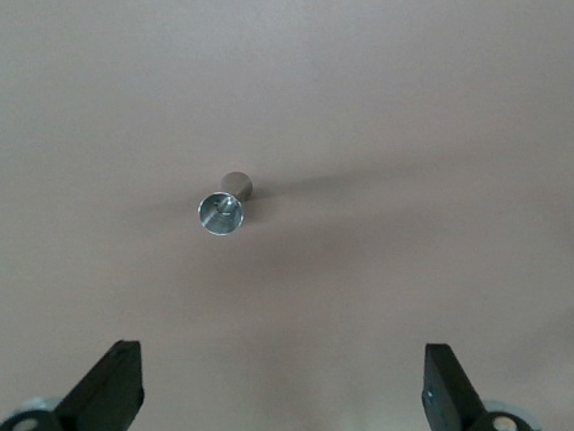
Input: Right or left: which way to slide the gripper toward the small metal jigger? Answer in a sentence.
Output: To grasp the small metal jigger, the jaws have to slide left.
Input: Along the tool's pointing axis, how far past the tip is the small metal jigger? Report lengths in cm. Answer in a sentence.
Output: The axial distance from the jaws to the small metal jigger is 35.4 cm.
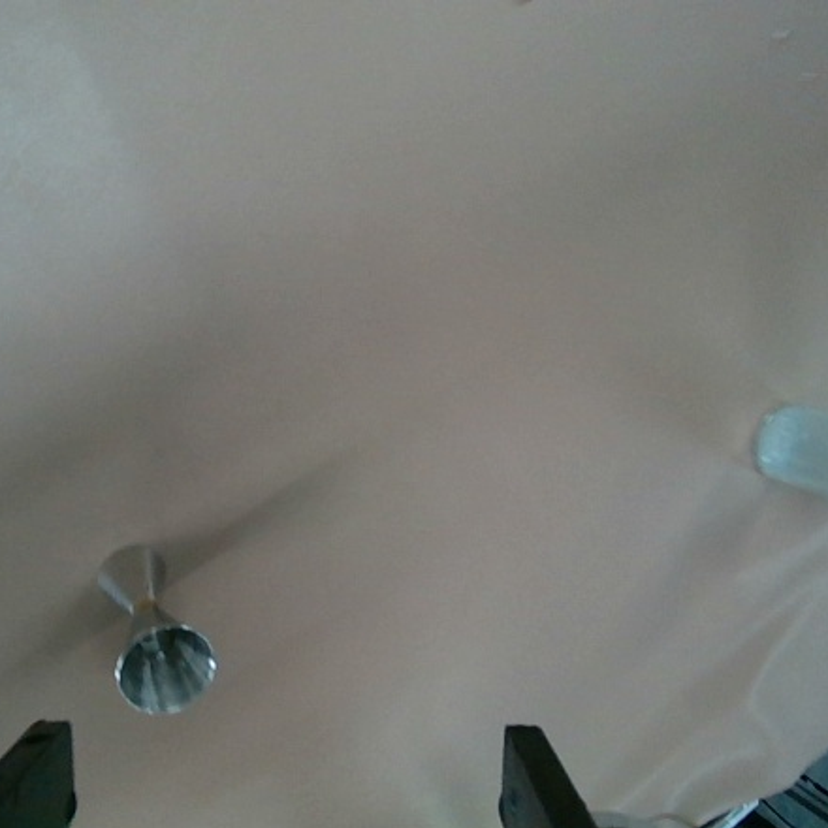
Input: Right or left: which way to slide the gripper toward the steel hourglass-shaped jigger? Answer in a sentence.
Output: To grasp the steel hourglass-shaped jigger, the jaws have to slide left.
Input: Along the tool's pointing axis, how far past the tip is the steel hourglass-shaped jigger? Report lengths in cm. Answer in a sentence.
Output: The axial distance from the jaws to the steel hourglass-shaped jigger is 19.5 cm.
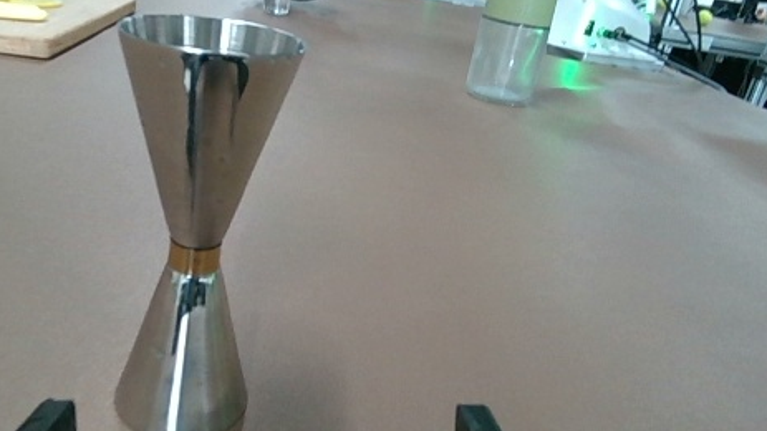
Input: Right or left: which way to slide the gripper toward the shiny silver jigger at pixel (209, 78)? Answer in a sentence.
Output: To grasp the shiny silver jigger, the jaws have to slide left.
